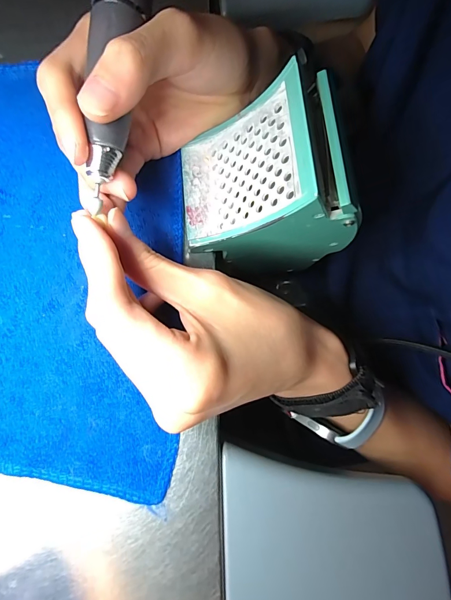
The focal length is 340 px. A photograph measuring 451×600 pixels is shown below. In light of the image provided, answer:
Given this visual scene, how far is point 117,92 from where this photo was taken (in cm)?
13.6

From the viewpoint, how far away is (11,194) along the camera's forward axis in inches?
8.17

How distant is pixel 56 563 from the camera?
7.27 inches

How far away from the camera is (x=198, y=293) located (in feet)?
0.543

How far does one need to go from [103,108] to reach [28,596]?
24.9cm

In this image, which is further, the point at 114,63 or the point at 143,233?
the point at 143,233

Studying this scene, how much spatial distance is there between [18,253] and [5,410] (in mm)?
95

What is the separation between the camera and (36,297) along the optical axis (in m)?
0.202

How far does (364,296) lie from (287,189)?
0.180m

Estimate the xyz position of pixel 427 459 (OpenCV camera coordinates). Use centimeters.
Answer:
(15.3, 12.2, 29.3)

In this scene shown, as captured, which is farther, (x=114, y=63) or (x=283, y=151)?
(x=283, y=151)

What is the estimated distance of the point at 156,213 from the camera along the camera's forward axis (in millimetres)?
221

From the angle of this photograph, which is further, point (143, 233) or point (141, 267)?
point (143, 233)

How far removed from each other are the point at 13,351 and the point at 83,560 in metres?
0.123

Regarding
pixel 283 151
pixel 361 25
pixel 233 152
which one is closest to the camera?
pixel 283 151

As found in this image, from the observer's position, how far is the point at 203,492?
0.202 m

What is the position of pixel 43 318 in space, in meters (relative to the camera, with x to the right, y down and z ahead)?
(-0.113, 0.011, 0.201)

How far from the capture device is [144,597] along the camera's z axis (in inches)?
7.45

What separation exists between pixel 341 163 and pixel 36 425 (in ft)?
0.718

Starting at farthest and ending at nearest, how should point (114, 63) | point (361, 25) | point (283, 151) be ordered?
1. point (361, 25)
2. point (283, 151)
3. point (114, 63)

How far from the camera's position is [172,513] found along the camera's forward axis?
0.199 meters

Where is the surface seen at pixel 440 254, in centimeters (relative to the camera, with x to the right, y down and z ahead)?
(12.9, -2.9, 22.5)

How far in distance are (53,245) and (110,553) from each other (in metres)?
0.182
